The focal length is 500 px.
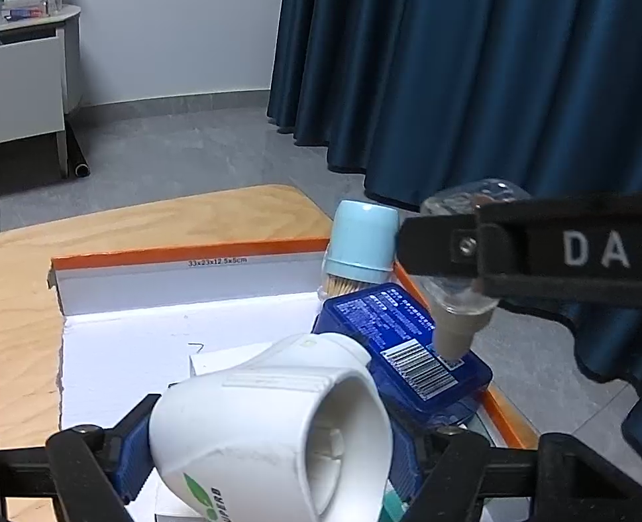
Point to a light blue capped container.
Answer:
(362,241)

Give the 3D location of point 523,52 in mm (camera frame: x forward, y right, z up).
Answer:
(884, 416, 423)

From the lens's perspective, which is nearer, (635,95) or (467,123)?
(635,95)

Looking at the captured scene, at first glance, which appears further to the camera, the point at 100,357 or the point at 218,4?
the point at 218,4

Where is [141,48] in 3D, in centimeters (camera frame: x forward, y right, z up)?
(139.6, -55.1, 68.3)

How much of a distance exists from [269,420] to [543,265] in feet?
0.214

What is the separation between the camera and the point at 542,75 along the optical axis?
86.1cm

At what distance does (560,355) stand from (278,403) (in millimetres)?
983

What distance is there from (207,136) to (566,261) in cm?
149.4

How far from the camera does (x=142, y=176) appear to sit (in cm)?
122.7

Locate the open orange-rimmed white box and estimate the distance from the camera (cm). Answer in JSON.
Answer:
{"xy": [193, 264], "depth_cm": 30.9}

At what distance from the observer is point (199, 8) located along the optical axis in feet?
4.634

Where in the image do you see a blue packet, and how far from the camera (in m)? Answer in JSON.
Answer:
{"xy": [405, 351], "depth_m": 0.224}

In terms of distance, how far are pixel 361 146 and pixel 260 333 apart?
115.4 centimetres

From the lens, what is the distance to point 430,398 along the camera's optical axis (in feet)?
0.677

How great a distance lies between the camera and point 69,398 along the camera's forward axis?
0.795 ft

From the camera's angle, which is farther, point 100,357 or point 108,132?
point 108,132

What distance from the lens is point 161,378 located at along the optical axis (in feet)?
0.876

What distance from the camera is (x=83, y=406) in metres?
0.241

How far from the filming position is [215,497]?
101 millimetres
